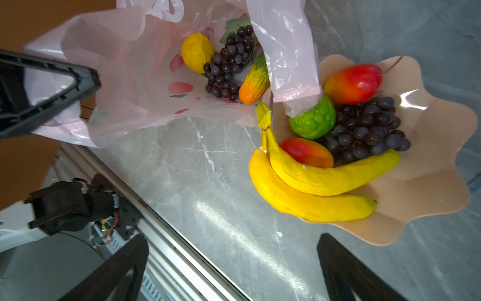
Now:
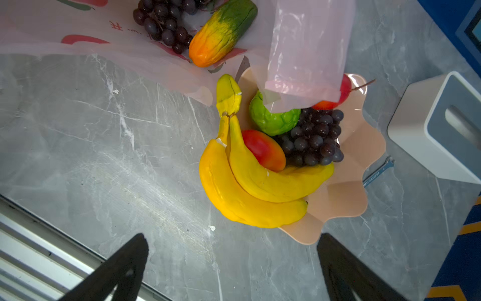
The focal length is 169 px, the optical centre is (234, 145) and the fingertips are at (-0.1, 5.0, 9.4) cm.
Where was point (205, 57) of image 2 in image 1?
[249, 96]
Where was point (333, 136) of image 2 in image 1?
[383, 123]
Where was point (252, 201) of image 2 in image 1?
[297, 194]
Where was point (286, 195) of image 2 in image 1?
[328, 185]
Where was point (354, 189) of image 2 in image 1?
[444, 179]
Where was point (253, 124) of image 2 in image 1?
[294, 133]
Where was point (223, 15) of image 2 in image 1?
[257, 64]
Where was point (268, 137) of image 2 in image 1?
[308, 140]
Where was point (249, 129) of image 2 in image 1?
[291, 137]
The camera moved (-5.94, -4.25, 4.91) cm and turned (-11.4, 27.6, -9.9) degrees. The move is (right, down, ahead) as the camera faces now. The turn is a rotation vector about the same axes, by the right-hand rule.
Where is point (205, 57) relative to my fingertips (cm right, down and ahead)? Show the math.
Same point in image 1: (249, 96)
Lens distortion: small
With the camera's turn undone = (249, 96) rotated by (11.4, -27.6, 9.9) degrees = (175, 48)
Shift in x = 175 − 205 = -30 px
Pixels from centre = 175 − 234 = -59 px
Depth = (focal length × move right − pixels from centre × move ahead) / shift = (169 × (-5.94) − (-59) × 4.91) / (-30) = (-1003.86 − (-289.69)) / (-30) = -714.17 / (-30) = 23.8 cm
Right of the camera ≈ -4.2 cm
Down from the camera ≈ -11.6 cm
From the fingertips = (right, down, depth) − fingertips = (-4.2, -11.6, 23.8) − (-0.1, 5.0, 9.4) = (-4.1, -16.6, 14.4) cm
Is that point where the fingertips would close? no
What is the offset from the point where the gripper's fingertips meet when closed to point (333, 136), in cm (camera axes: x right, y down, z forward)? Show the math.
Same point in image 1: (383, 123)
Lens distortion: small
With the camera's turn undone = (383, 123) rotated by (11.4, -27.6, 9.9) degrees = (281, 111)
Shift in x = 281 − 333 = -52 px
Pixels from centre = 281 − 234 = 47 px
Depth = (focal length × move right − pixels from centre × move ahead) / shift = (169 × (-5.94) − 47 × 4.91) / (-52) = (-1003.86 − 230.77) / (-52) = -1234.63 / (-52) = 23.7 cm
Right of the camera = (x − centre x) × depth / focal length = (333 − 234) × 23.7 / 169 = 13.9 cm
Down from the camera = (y − centre y) × depth / focal length = (136 − 145) × 23.7 / 169 = -1.3 cm
From the fingertips = (right, down, depth) − fingertips = (13.9, -1.3, 23.7) − (-0.1, 5.0, 9.4) = (14.0, -6.3, 14.3) cm
Is that point where the fingertips would close? no
